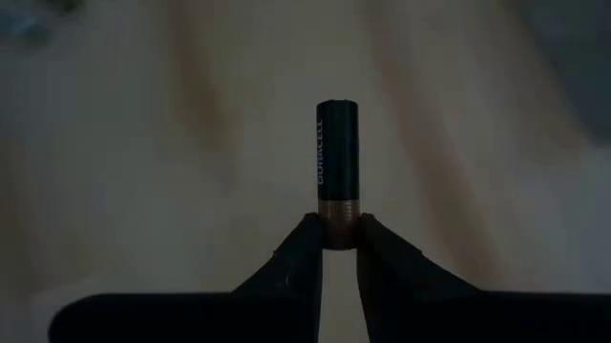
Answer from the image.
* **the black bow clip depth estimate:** can't see any black bow clip
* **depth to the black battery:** 4.0 in
